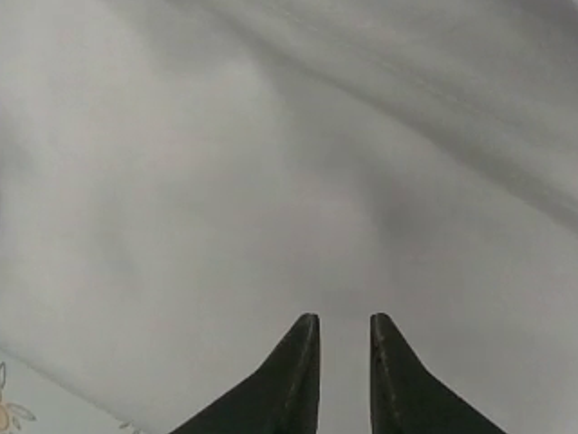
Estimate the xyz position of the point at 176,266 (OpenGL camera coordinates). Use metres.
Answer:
(-0.033, -0.015, -0.213)

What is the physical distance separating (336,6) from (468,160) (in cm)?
4.9

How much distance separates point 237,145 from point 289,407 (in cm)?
11.3

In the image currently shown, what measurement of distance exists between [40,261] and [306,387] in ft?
0.46

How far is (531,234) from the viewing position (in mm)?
177

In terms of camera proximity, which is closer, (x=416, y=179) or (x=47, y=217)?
(x=416, y=179)

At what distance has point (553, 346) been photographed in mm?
183

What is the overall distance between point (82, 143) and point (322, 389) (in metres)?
0.10

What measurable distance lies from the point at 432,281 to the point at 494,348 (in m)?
0.03

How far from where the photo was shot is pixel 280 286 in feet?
0.67

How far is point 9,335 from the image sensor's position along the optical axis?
0.751ft

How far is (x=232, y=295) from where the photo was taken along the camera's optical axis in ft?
0.69

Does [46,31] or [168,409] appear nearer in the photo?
[46,31]

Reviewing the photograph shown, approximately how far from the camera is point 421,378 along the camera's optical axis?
104 mm

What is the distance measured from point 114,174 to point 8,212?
0.04 m

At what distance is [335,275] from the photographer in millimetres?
198

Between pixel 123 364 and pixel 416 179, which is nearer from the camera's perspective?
pixel 416 179

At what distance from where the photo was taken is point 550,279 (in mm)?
179

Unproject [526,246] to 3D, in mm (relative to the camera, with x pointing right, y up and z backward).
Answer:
(61, -8, -178)

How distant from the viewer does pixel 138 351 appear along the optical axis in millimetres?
225

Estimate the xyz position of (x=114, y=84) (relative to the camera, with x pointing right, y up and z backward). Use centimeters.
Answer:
(-4.8, 3.7, -20.4)

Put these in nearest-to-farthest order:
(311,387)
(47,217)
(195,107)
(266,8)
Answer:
1. (311,387)
2. (266,8)
3. (195,107)
4. (47,217)

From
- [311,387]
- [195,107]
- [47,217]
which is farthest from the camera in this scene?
[47,217]
